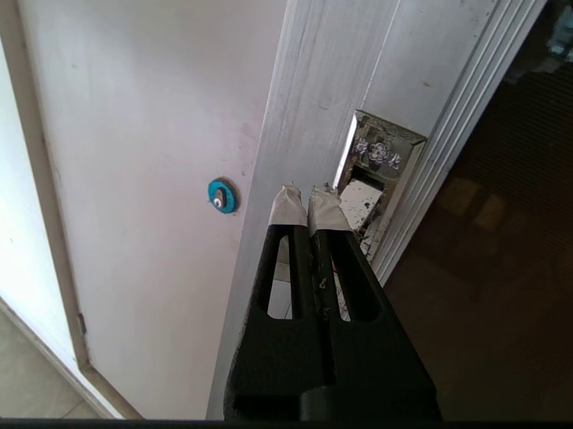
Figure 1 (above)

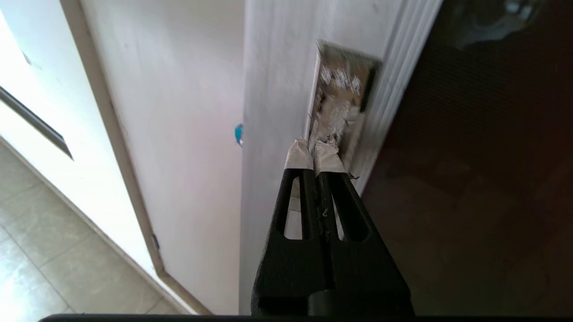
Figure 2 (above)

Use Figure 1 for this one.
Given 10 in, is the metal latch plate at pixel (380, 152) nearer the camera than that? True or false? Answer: true
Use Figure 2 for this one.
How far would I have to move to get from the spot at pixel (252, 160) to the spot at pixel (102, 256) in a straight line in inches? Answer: approximately 60.2 in
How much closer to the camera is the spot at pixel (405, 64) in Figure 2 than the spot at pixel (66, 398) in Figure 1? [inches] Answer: 42.9 in
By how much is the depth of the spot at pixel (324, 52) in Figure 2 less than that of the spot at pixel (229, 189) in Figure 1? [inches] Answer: 15.8 in
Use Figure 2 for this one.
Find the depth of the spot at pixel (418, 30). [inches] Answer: approximately 4.2 in
